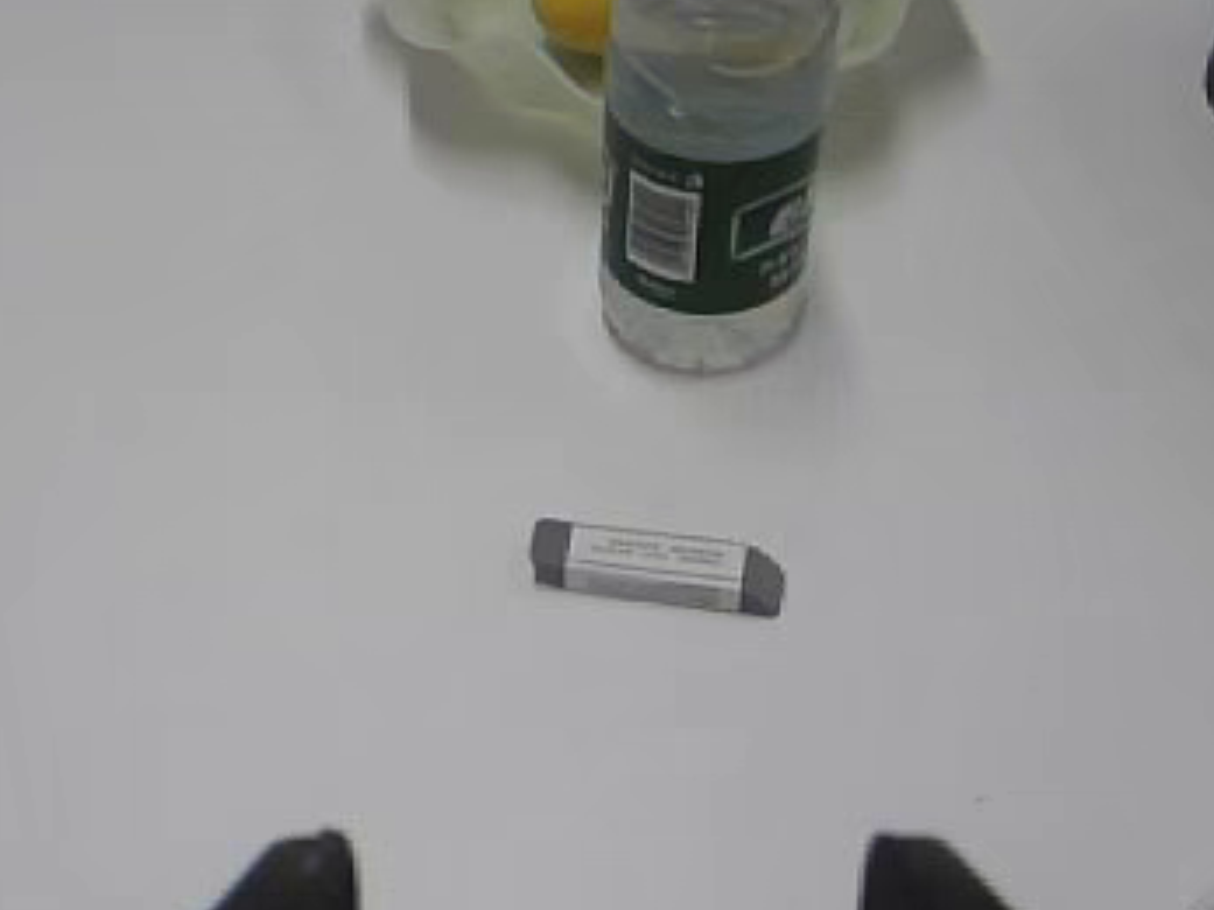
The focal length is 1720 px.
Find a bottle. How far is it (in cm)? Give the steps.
Pixel: (722, 15)
Edges: (612, 34), (832, 54)
Span in the image = sqrt((832 - 612)^2 + (54 - 34)^2) = 221 px
Physical span: about 5.4 cm
Distance = focal length * physical span / span in the image = 1720 * 5.4 / 221 = 42.0 cm
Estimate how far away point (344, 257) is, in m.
0.526
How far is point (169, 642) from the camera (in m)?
0.430
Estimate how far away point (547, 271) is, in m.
0.520
